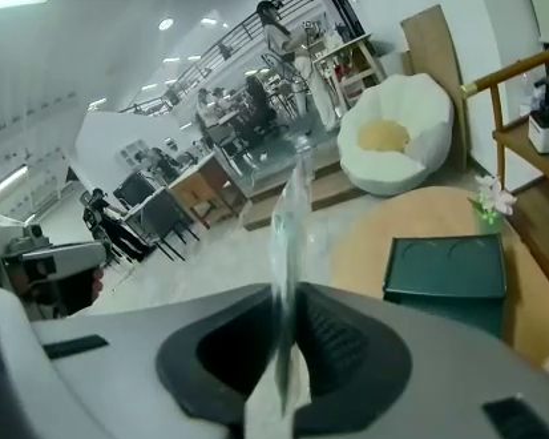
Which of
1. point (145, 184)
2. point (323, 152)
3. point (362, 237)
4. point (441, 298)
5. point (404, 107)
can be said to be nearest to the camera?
point (441, 298)

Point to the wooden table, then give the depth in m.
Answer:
(370, 228), 0.625 m

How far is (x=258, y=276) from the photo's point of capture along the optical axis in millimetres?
1549

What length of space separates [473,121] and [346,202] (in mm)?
1028

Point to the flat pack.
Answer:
(290, 208)

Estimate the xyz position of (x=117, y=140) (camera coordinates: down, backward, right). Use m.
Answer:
(-1.556, -3.564, -3.426)

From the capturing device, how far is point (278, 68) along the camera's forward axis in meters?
1.67

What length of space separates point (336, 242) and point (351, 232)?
0.67 metres

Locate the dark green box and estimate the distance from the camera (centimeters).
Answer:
[445,273], 32.7 centimeters

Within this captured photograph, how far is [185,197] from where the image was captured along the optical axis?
248.4 centimetres

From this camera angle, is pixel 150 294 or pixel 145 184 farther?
pixel 145 184

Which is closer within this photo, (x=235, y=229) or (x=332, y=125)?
(x=332, y=125)

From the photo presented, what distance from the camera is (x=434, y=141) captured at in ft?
2.76

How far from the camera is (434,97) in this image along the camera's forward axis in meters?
0.82

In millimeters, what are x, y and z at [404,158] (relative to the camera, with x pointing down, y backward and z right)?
(-340, -1002, 769)

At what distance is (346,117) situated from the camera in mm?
1456

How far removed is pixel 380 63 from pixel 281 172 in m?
1.51

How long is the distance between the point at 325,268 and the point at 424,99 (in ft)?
4.03

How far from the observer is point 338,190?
1.53 metres

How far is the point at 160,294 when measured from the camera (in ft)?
7.41
